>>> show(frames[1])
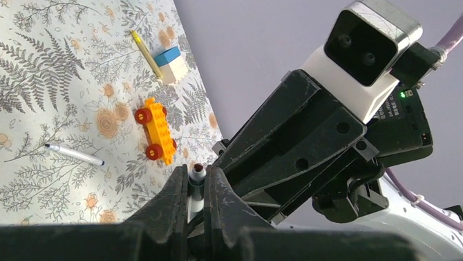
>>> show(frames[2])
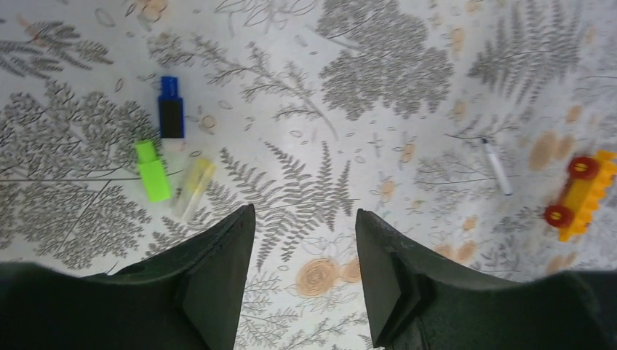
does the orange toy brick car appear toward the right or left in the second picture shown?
Right.
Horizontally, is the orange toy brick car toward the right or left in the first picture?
Left.
